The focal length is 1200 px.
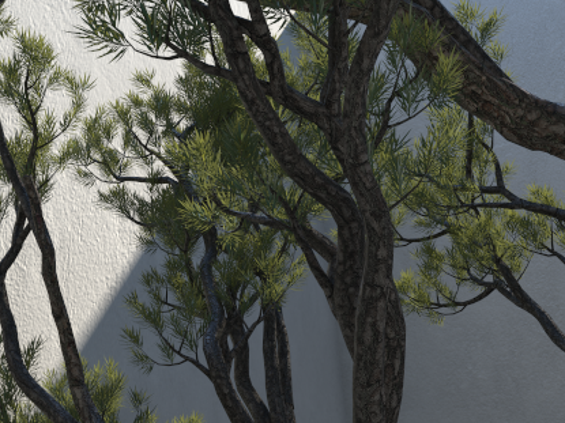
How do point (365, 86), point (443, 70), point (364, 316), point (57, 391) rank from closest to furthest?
point (365, 86), point (364, 316), point (443, 70), point (57, 391)

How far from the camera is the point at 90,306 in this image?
320 centimetres

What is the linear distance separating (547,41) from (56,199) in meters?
2.16

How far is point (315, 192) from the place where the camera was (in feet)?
3.79

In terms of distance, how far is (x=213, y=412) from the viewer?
3.71 metres

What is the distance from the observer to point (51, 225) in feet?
10.2

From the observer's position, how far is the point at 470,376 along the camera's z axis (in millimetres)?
4496

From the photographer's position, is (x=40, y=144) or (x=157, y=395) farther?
(x=157, y=395)

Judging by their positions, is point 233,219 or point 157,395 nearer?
point 233,219

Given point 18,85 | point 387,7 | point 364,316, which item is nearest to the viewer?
point 387,7

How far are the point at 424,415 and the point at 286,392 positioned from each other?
2.60 meters

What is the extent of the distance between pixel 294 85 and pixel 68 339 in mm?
766

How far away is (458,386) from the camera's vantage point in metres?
4.51

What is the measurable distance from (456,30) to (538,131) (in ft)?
0.52

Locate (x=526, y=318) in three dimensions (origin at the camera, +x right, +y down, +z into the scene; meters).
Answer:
(0.86, 0.39, 4.44)

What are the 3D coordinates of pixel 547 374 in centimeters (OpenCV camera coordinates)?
(92, 58, 438)

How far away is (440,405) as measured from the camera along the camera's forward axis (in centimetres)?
452

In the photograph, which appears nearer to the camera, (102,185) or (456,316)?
(102,185)

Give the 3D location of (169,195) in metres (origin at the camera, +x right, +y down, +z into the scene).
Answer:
(-0.19, -0.03, 2.04)

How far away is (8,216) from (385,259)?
206cm

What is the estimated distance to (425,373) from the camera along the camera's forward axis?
4.56 meters

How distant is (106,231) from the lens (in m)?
3.34

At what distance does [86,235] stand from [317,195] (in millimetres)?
2161
